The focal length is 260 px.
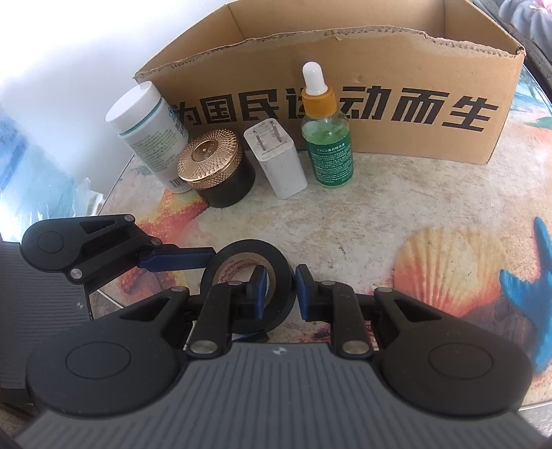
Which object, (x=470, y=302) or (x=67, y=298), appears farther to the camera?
(x=470, y=302)

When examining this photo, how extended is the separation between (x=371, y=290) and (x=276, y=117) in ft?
0.490

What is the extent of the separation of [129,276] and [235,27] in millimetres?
364

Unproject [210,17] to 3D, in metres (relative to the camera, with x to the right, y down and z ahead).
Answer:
(-0.092, -0.260, 0.264)

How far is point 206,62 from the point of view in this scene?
163 mm

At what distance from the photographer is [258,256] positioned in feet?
0.507

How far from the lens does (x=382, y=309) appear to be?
3.16 inches

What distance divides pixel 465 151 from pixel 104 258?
0.265 m

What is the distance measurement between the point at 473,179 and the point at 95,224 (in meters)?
0.283

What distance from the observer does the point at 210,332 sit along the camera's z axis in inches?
2.52

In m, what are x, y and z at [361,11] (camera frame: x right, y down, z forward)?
(0.108, -0.264, 0.252)

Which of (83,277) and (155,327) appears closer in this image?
(155,327)

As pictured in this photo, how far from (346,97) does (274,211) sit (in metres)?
0.103

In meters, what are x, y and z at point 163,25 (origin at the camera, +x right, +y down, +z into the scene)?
(-0.468, -0.748, 0.757)

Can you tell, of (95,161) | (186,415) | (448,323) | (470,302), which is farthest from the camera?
(95,161)

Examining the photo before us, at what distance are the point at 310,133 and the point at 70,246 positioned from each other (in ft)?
0.547

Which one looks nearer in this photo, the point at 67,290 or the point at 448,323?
the point at 448,323

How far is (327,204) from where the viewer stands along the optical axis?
196mm

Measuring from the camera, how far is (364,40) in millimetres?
120

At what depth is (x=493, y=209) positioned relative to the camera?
149 millimetres

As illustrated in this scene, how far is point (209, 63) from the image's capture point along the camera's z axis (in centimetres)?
16.3

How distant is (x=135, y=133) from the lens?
18.0 centimetres

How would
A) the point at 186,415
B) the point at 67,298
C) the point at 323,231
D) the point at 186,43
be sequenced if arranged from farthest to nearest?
the point at 186,43 → the point at 323,231 → the point at 67,298 → the point at 186,415
